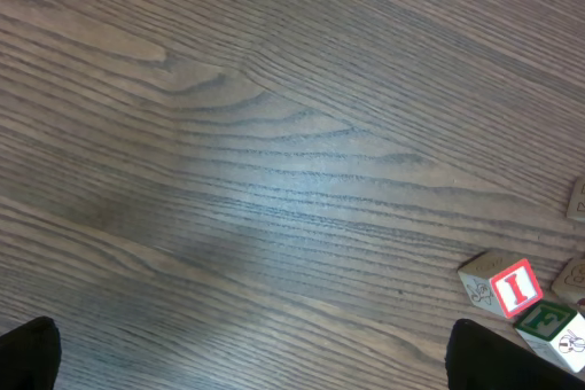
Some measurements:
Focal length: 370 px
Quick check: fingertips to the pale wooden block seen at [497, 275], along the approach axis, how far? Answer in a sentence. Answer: Only counting the approach direction, the pale wooden block seen at [497, 275] is forward of the fingertip plane by 4.8 in.
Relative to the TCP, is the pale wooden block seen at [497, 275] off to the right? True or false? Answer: True.
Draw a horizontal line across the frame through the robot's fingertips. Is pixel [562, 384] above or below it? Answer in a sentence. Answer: In the frame, pixel [562, 384] is below the robot's fingertips.
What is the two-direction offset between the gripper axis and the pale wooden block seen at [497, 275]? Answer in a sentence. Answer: Aligning the claw with the pale wooden block seen at [497, 275] in gripper coordinates takes 6.3 in right and 2.8 in down.
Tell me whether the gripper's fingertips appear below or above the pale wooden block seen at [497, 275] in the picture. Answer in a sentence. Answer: The gripper's fingertips appear below the pale wooden block seen at [497, 275] in the picture.
